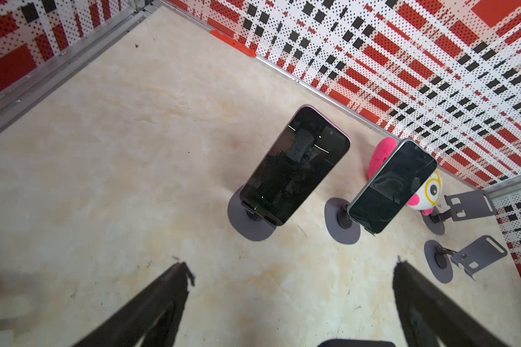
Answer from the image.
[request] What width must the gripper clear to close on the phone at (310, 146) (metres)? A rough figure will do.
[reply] approximately 0.07m
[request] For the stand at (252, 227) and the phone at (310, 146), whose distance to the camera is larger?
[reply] the stand
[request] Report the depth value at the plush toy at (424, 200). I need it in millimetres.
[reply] approximately 478mm
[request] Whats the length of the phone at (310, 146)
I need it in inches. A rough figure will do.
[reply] approximately 6in
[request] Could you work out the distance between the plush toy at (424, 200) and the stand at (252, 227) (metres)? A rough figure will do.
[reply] approximately 0.38m
